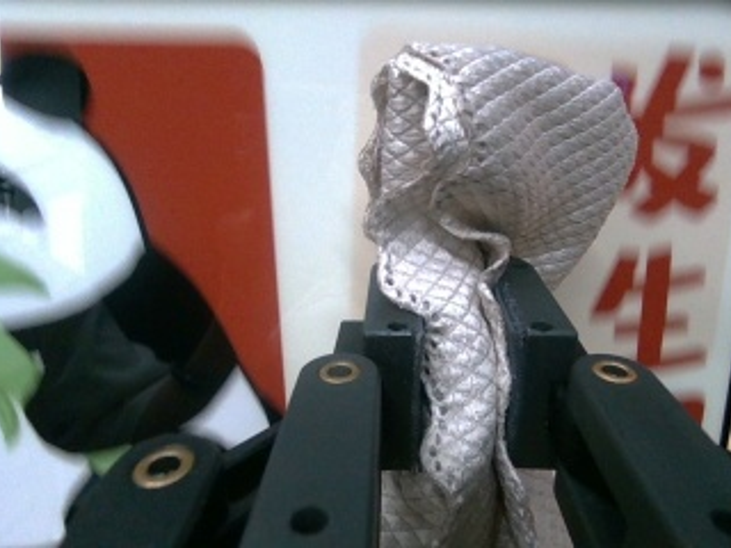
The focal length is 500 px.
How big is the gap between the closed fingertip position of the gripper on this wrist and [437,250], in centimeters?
2.5

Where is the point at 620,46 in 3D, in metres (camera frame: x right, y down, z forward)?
(0.068, -0.061, 0.128)

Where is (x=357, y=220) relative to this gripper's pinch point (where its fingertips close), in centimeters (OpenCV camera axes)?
(-1.8, -2.1, 2.0)

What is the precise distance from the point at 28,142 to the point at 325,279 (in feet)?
0.25

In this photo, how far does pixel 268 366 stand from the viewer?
13.7 centimetres

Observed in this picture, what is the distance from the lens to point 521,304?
0.268ft

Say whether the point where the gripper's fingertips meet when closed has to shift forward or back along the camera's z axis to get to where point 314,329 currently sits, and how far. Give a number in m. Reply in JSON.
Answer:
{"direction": "forward", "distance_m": 0.025}

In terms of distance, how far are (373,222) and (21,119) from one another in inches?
3.50

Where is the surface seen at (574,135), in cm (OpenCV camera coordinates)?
(3.7, -2.5, 8.6)

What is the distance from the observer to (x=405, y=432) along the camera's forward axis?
7.9cm

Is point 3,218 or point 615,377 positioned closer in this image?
point 615,377

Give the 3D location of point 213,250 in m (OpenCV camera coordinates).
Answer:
(-0.038, -0.006, 0.129)

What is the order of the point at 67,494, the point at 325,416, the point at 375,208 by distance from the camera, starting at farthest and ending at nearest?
the point at 67,494 → the point at 375,208 → the point at 325,416

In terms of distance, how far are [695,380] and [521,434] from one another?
115 millimetres

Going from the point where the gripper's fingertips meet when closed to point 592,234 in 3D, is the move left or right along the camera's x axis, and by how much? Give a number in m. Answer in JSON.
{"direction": "right", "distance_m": 0.030}

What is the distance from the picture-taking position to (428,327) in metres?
0.08

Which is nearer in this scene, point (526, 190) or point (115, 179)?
point (526, 190)

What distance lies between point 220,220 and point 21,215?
45 mm

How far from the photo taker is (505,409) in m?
0.08

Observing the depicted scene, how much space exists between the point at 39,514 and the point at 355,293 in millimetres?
105

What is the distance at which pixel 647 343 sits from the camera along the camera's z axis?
0.496ft

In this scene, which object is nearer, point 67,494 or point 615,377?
point 615,377

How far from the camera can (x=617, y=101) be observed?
0.09 metres

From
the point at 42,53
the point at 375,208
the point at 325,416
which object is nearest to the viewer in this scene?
the point at 325,416

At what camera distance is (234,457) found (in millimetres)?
67

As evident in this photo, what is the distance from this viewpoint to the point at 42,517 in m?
0.14

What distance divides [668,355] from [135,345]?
15.8 centimetres
